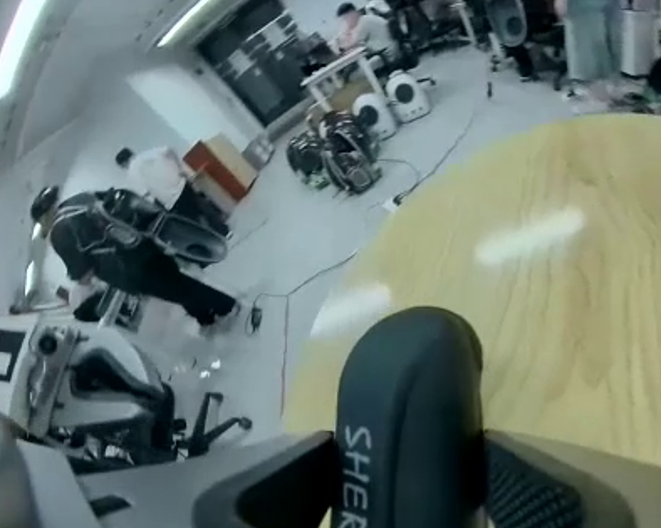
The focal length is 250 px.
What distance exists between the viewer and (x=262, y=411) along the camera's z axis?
1.223 metres

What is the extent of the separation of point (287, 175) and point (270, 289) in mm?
1777

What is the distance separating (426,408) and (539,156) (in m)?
0.233

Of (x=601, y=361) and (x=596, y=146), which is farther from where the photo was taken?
(x=596, y=146)

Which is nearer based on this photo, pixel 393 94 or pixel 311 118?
pixel 393 94

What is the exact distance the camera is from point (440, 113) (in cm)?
194.0

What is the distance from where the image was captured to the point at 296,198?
2.467 meters

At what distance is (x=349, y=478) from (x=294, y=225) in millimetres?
2117

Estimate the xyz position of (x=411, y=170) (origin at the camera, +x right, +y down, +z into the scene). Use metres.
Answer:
(0.510, -0.640, 1.614)

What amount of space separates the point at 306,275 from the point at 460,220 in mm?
1465

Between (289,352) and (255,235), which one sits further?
(255,235)

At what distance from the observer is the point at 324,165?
5.656 ft

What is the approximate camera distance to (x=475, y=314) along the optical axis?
0.434ft

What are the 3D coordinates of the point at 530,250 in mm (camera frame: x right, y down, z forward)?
(126, -13, 131)

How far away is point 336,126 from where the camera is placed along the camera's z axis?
1694 millimetres

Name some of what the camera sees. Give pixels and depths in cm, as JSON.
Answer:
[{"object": "case", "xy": [408, 502], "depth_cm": 6.6}]

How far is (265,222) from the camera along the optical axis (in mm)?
2583

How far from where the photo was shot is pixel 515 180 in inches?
6.82
